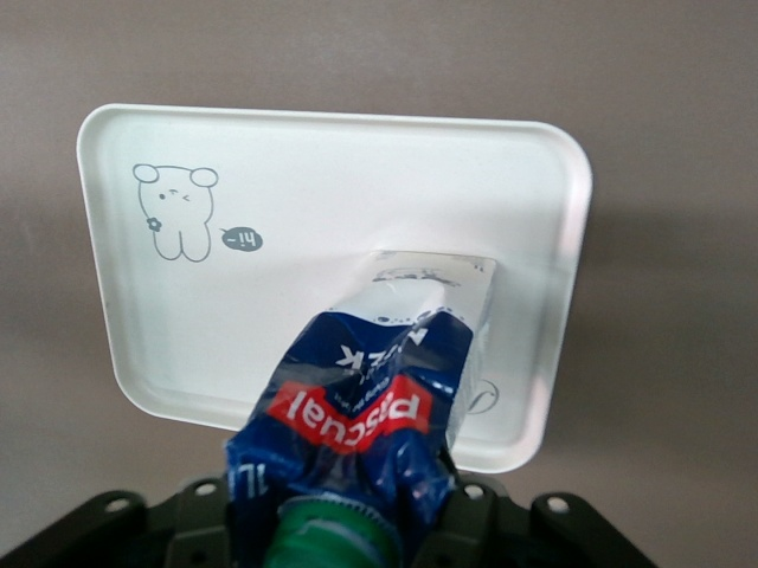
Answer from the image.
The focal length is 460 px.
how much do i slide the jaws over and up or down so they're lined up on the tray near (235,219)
8.2 cm left / 8.7 cm up
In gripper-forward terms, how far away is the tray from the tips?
about 14.0 cm
